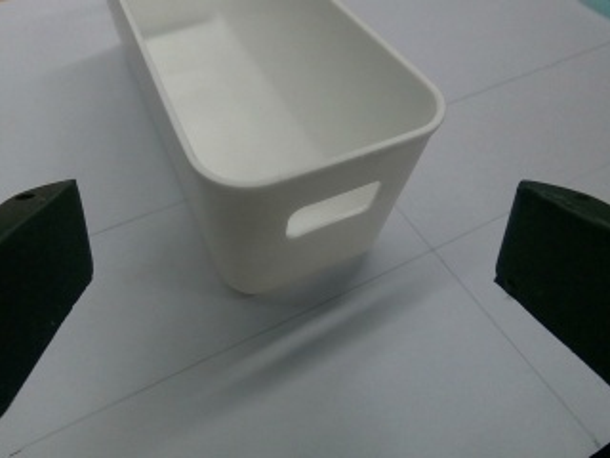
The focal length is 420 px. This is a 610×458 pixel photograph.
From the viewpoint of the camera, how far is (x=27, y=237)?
6.2 cm

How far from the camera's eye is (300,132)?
0.897 ft

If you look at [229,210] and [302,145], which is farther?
[302,145]

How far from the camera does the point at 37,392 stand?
6.81 inches

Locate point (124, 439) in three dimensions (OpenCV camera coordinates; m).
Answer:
(-0.076, 0.088, 0.166)

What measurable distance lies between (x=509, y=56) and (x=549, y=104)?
0.059m

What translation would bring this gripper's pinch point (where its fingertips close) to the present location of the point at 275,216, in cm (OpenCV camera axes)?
(-0.5, 0.0, 3.7)

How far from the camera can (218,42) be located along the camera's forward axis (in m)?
0.327

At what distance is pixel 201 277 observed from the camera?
21.2cm

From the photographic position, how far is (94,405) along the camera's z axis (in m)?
0.172

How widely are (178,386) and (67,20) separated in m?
0.335

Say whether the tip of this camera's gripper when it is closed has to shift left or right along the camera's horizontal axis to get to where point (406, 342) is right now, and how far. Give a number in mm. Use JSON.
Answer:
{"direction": "right", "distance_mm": 53}

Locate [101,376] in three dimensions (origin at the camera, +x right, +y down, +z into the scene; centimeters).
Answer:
(-9.2, 6.7, 17.9)

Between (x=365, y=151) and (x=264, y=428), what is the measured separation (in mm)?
121

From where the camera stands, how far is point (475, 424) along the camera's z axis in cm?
18.3

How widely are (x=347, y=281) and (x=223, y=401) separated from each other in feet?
0.278

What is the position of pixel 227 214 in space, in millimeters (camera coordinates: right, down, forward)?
(-27, -5, 140)

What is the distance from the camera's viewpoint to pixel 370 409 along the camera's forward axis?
0.183 m

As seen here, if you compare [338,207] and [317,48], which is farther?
[338,207]

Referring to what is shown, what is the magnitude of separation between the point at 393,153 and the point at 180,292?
126 mm

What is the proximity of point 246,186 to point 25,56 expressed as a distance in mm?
302

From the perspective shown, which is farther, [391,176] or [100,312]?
[100,312]

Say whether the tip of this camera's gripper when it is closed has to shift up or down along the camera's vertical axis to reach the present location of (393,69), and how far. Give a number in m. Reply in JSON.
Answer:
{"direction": "up", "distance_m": 0.061}

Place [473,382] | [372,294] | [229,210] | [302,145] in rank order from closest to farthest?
[229,210]
[473,382]
[372,294]
[302,145]

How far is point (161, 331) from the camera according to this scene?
194mm

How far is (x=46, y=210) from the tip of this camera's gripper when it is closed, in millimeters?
56

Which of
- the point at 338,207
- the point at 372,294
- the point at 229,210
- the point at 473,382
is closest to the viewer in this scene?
the point at 229,210
